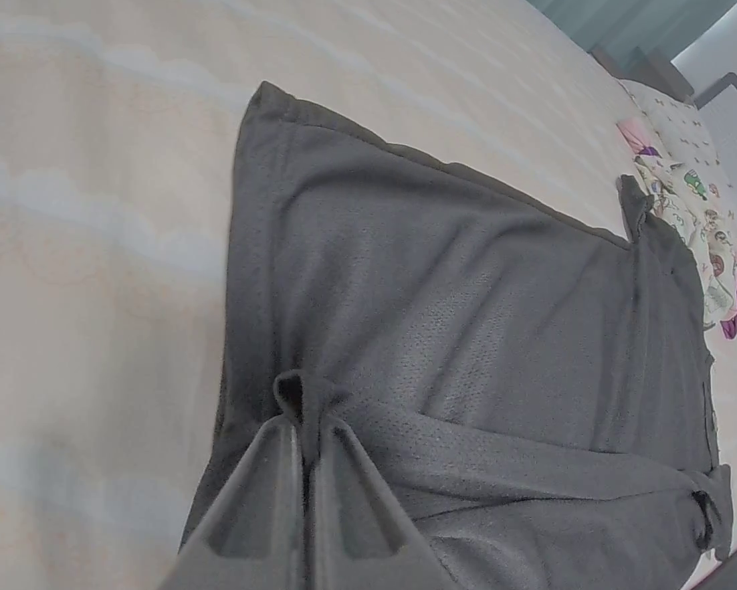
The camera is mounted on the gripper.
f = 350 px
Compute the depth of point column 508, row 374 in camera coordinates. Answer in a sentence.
Point column 508, row 374 has a depth from the camera of 14.6 cm.

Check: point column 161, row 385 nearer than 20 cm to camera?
yes

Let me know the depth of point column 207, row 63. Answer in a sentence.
The distance from the camera to point column 207, row 63 comes out to 12.7 cm.

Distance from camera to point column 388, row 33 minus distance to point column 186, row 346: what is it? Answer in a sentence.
The range offset of point column 388, row 33 beyond point column 186, row 346 is 13.1 cm.

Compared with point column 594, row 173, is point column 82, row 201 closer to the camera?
yes

